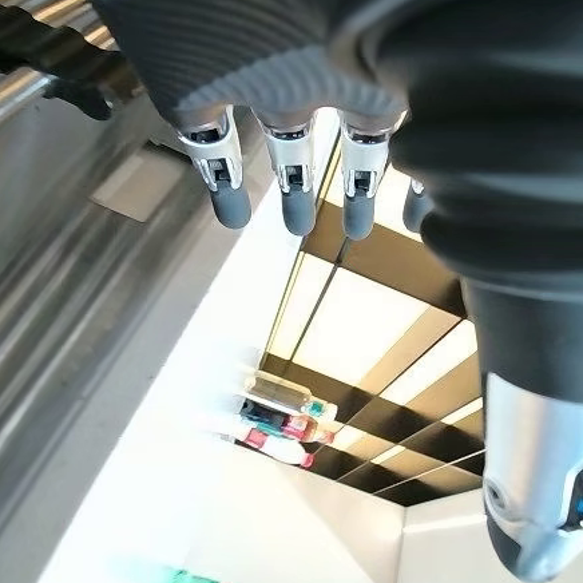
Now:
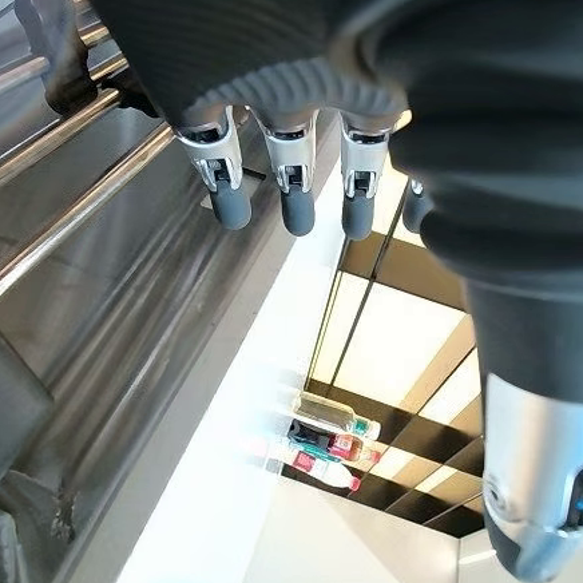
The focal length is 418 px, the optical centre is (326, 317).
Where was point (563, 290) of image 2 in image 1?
on the gripper
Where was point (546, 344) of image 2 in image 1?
on the gripper
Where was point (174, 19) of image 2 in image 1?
on the gripper
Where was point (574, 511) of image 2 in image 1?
on the gripper
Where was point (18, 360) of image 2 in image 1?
out of view
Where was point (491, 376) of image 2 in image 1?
on the gripper
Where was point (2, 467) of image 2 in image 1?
out of view
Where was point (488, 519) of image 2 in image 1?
on the gripper
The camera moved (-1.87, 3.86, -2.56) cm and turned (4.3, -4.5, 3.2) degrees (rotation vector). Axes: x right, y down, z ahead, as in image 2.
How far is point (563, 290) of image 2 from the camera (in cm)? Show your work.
Same point in image 1: it moves with the camera, so can't triangulate
Depth ≈ 6.0 cm
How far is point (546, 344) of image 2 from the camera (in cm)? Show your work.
Same point in image 1: it moves with the camera, so can't triangulate
Depth ≈ 6.8 cm
